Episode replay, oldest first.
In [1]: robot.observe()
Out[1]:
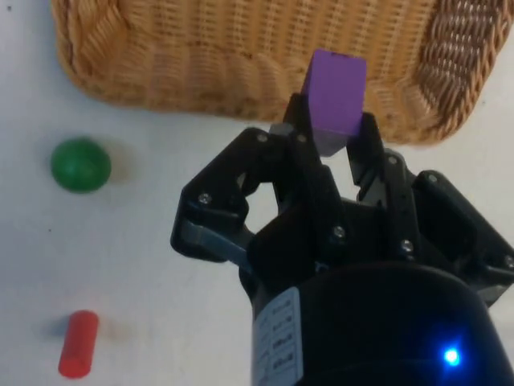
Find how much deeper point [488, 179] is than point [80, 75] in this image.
My estimate is 0.169 m.
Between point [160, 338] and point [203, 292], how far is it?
Somewhere around 0.077 m.
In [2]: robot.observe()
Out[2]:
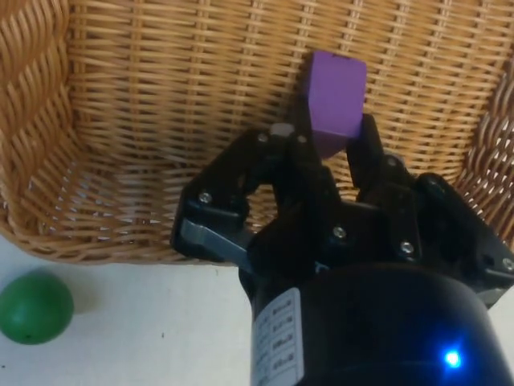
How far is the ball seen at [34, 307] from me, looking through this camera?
It's roughly 0.287 m from the lens.
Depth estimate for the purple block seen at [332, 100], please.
0.233 m, roughly.
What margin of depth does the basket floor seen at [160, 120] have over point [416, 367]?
0.155 m.
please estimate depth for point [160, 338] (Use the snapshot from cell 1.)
Point [160, 338] sits about 0.527 m away.
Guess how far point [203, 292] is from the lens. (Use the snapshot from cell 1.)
Depth: 0.502 m.
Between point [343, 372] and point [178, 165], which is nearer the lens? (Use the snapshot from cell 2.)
Point [343, 372] is closest.
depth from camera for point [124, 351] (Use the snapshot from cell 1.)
0.528 m.
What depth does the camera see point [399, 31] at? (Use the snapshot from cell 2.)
It's about 0.257 m away.
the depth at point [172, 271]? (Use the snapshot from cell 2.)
0.332 m, roughly.
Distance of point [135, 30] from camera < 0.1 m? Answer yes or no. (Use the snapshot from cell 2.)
no
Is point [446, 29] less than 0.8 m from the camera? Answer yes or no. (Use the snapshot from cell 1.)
yes
